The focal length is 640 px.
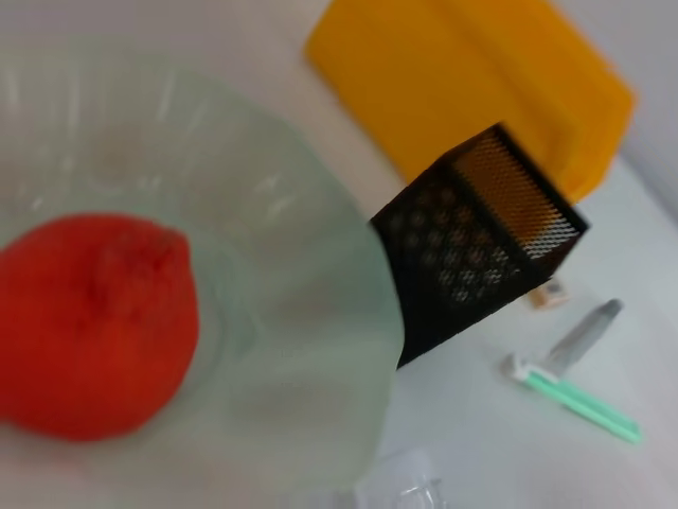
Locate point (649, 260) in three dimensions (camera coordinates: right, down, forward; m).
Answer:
(0.308, 0.003, 0.632)

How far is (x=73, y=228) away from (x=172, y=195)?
3.79 inches

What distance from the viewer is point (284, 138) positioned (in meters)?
0.33

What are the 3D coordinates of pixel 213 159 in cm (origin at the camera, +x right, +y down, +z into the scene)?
(-6.0, -5.0, 33.0)

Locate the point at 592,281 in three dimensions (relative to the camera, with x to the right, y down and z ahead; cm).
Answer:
(21.7, 2.0, 54.3)

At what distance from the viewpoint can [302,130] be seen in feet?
1.40

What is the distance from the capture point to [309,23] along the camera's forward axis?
0.51 m

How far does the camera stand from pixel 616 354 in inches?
19.65

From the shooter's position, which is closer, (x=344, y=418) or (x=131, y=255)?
(x=131, y=255)

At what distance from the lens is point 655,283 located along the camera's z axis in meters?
0.61

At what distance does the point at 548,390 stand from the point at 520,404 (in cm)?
2.3

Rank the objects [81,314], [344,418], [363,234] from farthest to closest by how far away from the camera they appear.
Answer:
[363,234] > [344,418] > [81,314]

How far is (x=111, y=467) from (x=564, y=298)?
0.35 metres

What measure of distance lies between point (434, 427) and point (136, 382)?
18.5cm

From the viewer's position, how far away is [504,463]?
36.7 cm

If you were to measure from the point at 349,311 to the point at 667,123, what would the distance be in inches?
23.48

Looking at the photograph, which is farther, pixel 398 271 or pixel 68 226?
pixel 398 271

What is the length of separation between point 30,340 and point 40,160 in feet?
0.38

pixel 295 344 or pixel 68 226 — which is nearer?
pixel 68 226

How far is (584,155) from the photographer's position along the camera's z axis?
19.69 inches

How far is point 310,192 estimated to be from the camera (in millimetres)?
331

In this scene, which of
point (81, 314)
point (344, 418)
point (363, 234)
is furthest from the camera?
point (363, 234)

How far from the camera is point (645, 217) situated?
0.69 meters
